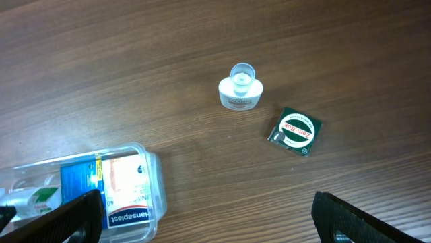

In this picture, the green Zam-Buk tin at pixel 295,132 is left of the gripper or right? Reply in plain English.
Relative to the gripper, the green Zam-Buk tin at pixel 295,132 is on the right.

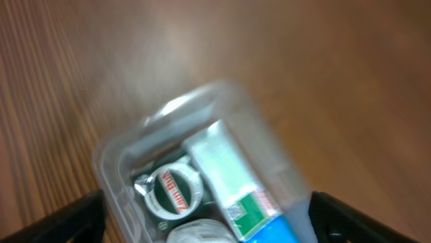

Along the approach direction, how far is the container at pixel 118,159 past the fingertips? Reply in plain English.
The remaining forward travel before the fingers are even with the container at pixel 118,159 is 141mm.

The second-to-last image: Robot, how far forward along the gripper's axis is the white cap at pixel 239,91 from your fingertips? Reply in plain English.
The forward distance from the fingertips along the gripper's pointing direction to the white cap at pixel 239,91 is 211mm.

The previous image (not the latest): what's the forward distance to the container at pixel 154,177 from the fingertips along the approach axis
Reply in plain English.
Ignoring sideways offset, the container at pixel 154,177 is ahead of the fingertips along the gripper's axis by 216mm.

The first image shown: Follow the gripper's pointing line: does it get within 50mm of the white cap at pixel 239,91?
yes

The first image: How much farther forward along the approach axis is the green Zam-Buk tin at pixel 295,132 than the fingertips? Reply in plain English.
The along-axis distance from the fingertips to the green Zam-Buk tin at pixel 295,132 works out to 246mm.

